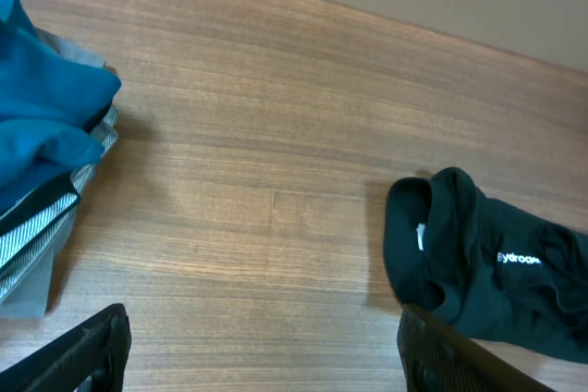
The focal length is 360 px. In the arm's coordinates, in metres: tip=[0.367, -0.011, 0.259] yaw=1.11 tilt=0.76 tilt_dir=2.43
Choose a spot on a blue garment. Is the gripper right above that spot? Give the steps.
Blue garment: pixel (9, 98)
Spot straight below the gripper: (202, 302)
Error right in the image ≈ -0.137 m
Error up in the image ≈ 0.126 m
Image right, in the arm's axes = (cos(yaw), sin(yaw)) = (cos(1.11), sin(1.11)) = (0.445, 0.896)
Image up, in the arm's axes = (-sin(yaw), cos(yaw)) = (-0.896, 0.445)
Move = error right · image right + error up · image up = -0.137 · (0.445, 0.896) + 0.126 · (-0.896, 0.445) = (-0.174, -0.067) m
Target = tip + move = (0.367, -0.011) + (-0.174, -0.067) = (0.193, -0.078) m
Length of the move = √((-0.174)² + (-0.067)²) = 0.186 m
Lined up (within 0.02 m)? 0.186 ≥ 0.02, so no
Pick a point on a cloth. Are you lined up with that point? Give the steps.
Cloth: pixel (510, 276)
Spot straight below the gripper: (202, 302)
Error right in the image ≈ 0.337 m
Error up in the image ≈ 0.029 m
Image right, in the arm's axes = (cos(yaw), sin(yaw)) = (cos(1.11), sin(1.11)) = (0.445, 0.896)
Image up, in the arm's axes = (-sin(yaw), cos(yaw)) = (-0.896, 0.445)
Move = error right · image right + error up · image up = 0.337 · (0.445, 0.896) + 0.029 · (-0.896, 0.445) = (0.124, 0.315) m
Target = tip + move = (0.367, -0.011) + (0.124, 0.315) = (0.491, 0.304) m
Length of the move = √(0.124² + 0.315²) = 0.339 m
Lined up (within 0.02 m)? 0.339 ≥ 0.02, so no
